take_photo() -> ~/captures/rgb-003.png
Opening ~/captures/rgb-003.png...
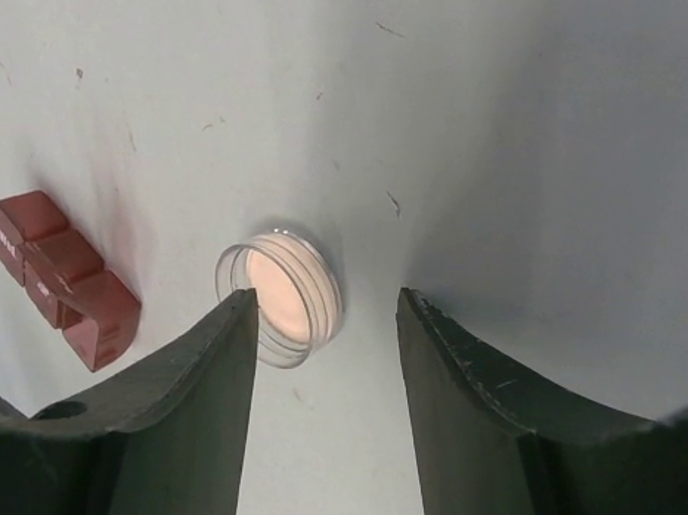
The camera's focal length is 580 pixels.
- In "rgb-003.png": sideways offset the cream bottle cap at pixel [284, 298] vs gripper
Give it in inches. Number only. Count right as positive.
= -0.5
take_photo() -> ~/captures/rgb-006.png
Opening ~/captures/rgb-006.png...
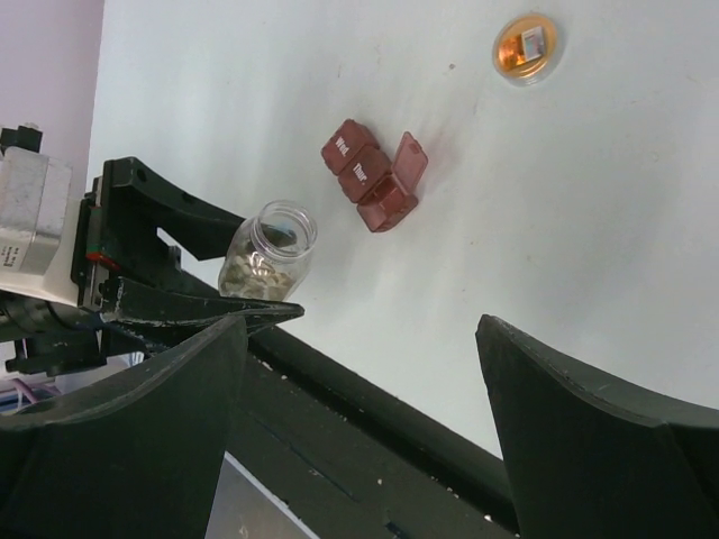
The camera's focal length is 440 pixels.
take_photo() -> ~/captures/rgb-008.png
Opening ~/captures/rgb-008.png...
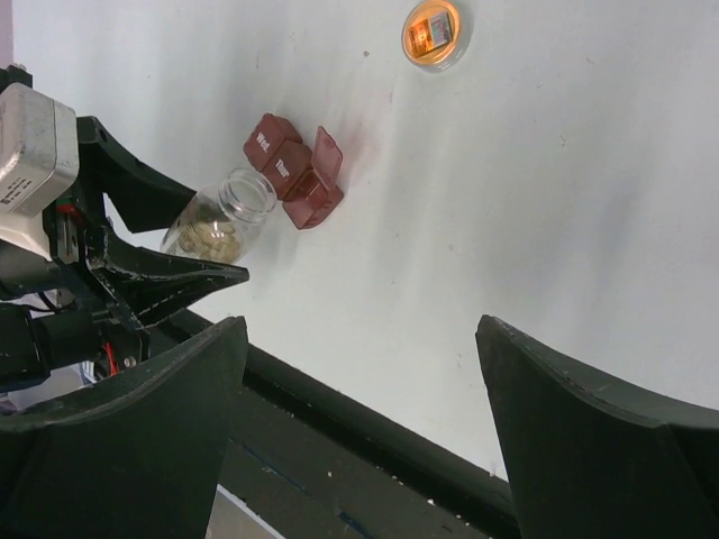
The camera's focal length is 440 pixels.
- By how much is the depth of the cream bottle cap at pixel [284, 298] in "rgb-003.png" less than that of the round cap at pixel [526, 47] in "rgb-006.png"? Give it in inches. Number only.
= 3.3
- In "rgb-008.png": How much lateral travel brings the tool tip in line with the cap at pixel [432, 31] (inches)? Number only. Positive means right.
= +1.6
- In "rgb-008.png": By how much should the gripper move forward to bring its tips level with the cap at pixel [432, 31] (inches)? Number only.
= 7.4
